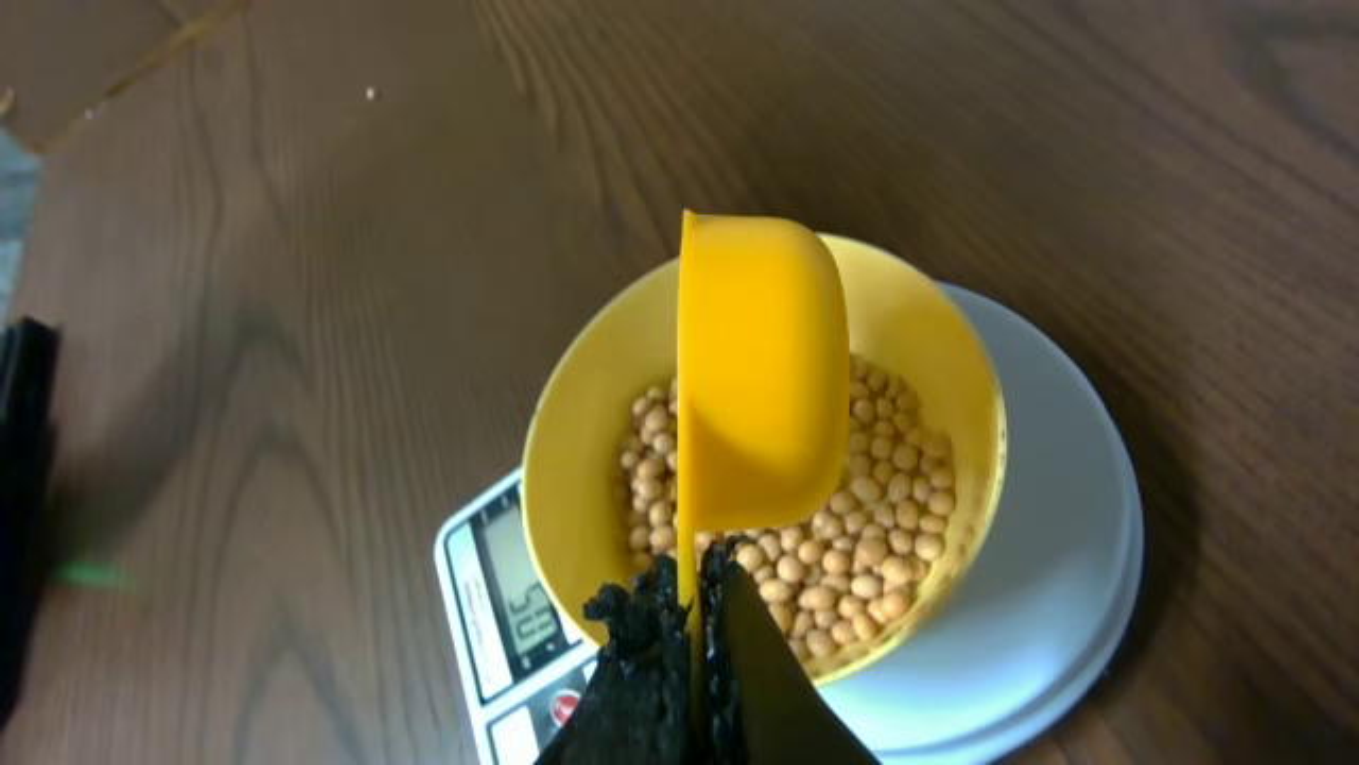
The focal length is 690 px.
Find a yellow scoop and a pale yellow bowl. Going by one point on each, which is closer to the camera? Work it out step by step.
Yellow scoop: pixel (761, 411), depth ≈ 11.2 cm
Pale yellow bowl: pixel (914, 336), depth ≈ 18.2 cm
Compare the depths: 11.2 < 18.2
Closer to the camera: yellow scoop
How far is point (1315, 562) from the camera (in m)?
0.181
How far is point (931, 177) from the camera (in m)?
0.286
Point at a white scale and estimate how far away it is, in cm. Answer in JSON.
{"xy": [999, 668], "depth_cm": 16.3}
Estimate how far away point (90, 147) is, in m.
0.662
